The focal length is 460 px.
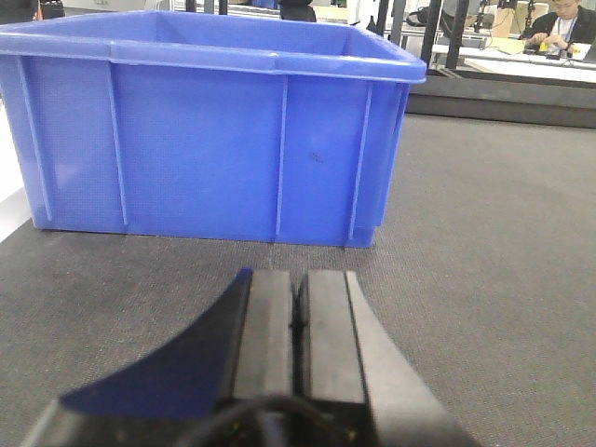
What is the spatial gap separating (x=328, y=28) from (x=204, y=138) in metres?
0.426

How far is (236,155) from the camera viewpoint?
1.259 ft

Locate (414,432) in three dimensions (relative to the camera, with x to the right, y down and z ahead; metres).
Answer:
(0.018, 0.033, 0.066)

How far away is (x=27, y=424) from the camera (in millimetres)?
234

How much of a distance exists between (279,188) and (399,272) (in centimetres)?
12.6

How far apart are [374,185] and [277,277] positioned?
0.305 metres

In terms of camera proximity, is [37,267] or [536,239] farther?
[536,239]

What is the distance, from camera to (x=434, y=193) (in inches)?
22.82

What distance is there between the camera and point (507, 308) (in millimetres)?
363

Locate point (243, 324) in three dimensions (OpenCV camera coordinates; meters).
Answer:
(-0.008, 0.024, 0.089)

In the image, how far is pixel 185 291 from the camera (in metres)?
0.347

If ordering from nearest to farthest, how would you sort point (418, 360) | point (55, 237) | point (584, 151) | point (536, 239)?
1. point (418, 360)
2. point (55, 237)
3. point (536, 239)
4. point (584, 151)

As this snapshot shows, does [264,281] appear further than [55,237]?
No

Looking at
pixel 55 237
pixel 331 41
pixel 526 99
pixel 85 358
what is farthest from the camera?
pixel 526 99

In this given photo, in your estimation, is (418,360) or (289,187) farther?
(289,187)

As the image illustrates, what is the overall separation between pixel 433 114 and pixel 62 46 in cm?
80.5

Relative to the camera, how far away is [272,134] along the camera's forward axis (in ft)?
1.234

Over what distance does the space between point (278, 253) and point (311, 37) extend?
470 millimetres

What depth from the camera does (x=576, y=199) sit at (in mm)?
604

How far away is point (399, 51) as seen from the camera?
42.3cm

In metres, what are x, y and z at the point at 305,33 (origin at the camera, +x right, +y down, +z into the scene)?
(0.031, -0.276, 0.754)

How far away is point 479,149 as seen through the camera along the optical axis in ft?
2.552

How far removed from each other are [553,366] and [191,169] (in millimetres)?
304
